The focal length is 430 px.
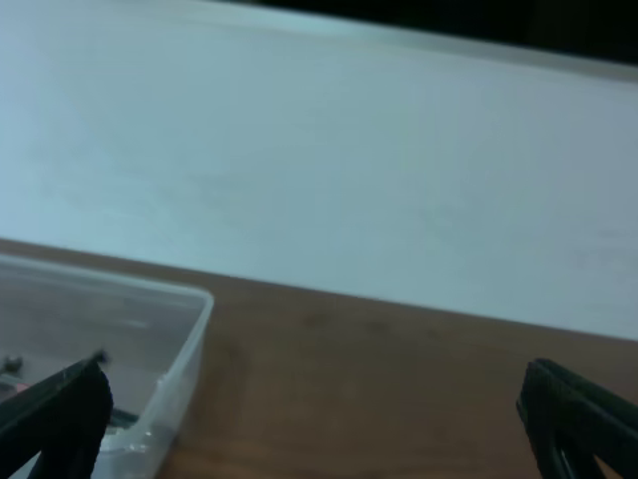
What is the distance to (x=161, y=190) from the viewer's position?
1.980ft

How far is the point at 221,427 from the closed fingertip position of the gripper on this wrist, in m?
0.333

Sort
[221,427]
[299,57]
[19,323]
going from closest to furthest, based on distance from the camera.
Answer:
[221,427] → [19,323] → [299,57]

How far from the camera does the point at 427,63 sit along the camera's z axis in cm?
54.0

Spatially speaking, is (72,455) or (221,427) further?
(221,427)

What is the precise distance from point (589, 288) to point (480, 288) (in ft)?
0.528

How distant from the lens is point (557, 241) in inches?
24.47

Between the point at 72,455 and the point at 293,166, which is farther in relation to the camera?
the point at 293,166

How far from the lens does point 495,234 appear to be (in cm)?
62.0

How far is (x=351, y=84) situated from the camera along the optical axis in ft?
1.798

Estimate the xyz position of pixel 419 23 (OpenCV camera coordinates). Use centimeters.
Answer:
(12.4, -26.7, 53.1)

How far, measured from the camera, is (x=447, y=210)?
23.93 inches

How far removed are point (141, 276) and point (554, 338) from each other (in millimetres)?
614

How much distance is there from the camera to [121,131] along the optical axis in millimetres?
575

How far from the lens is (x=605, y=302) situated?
65.3cm

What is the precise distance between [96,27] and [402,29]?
0.384 m

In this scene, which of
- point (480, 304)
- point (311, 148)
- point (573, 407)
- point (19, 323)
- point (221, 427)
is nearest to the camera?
point (573, 407)

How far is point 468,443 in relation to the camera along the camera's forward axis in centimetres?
41.6

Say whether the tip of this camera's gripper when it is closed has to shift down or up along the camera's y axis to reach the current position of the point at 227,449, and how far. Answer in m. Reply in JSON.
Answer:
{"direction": "down", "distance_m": 0.144}

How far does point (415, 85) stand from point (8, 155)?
0.566 m

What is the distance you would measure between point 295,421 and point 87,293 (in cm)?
23.7

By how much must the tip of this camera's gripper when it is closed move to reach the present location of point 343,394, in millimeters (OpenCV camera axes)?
(28, 129, 360)

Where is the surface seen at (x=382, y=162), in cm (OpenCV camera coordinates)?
(8.5, -10.3, 58.4)

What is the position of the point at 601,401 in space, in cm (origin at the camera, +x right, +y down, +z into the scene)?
(4.8, 2.7, 7.4)

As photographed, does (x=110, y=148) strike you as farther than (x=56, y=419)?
Yes

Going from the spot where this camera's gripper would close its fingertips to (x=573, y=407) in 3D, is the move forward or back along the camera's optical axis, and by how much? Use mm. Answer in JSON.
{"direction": "back", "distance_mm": 18}

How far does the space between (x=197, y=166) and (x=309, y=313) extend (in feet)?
0.832
